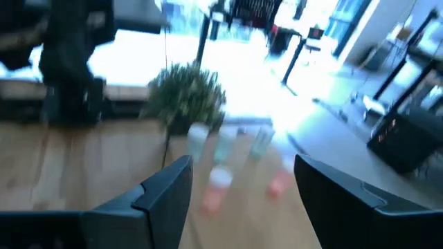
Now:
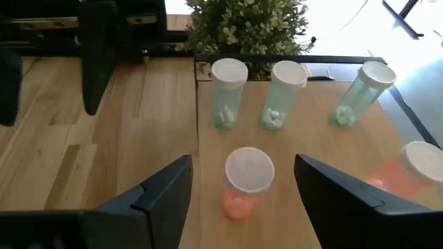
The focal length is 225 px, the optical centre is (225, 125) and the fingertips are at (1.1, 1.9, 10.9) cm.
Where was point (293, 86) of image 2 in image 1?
[231, 138]
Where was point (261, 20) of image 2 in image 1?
[203, 98]
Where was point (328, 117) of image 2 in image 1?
[248, 154]
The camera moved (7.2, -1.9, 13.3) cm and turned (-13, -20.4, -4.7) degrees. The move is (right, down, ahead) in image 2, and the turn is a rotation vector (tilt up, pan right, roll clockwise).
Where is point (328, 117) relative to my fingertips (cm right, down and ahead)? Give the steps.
Match in image 1: (248, 154)
Lens distortion: small
Corrected for the turn = (248, 154) rotated by (13, 20.4, 4.7) degrees = (335, 108)
Disparity in y = 108 - 117 = -9 px, too small to triangulate
Depth ≈ 22.1 cm
Right of the camera = (x - centre x) * depth / focal length = (328 - 225) * 22.1 / 225 = 10.1 cm
Down from the camera = (y - centre y) * depth / focal length = (117 - 125) * 22.1 / 225 = -0.8 cm
Offset = (right, down, depth) - fingertips = (10.1, -0.8, 22.1) - (1.1, 1.9, 10.9) = (9.0, -2.7, 11.2) cm
Between the fingers? no
